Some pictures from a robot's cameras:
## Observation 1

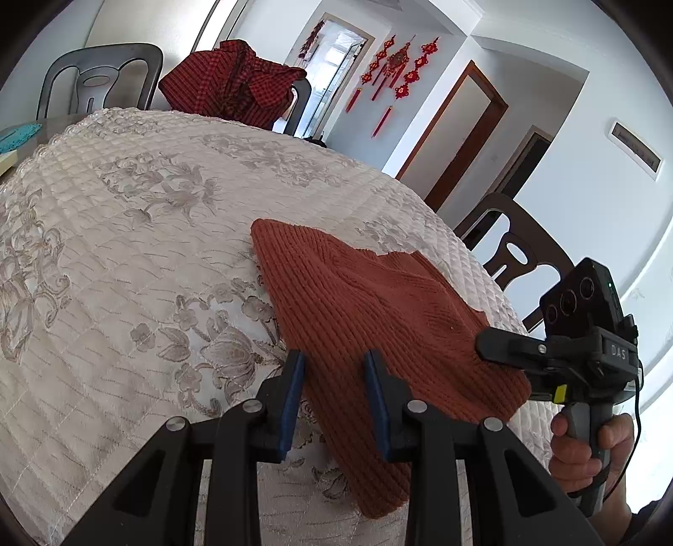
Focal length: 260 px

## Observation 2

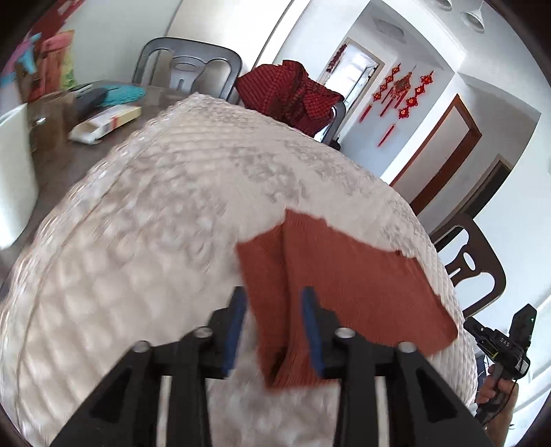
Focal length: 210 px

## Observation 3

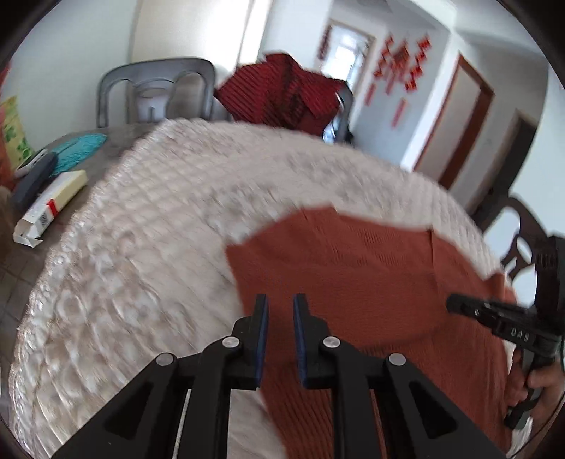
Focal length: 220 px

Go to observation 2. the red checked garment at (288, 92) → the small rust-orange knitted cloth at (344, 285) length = 79.0 cm
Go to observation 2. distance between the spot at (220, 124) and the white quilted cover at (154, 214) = 30.1 cm
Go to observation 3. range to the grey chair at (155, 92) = 46.2 cm
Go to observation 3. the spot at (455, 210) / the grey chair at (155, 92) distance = 94.0 cm
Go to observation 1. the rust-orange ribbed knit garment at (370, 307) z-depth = 16.8 cm
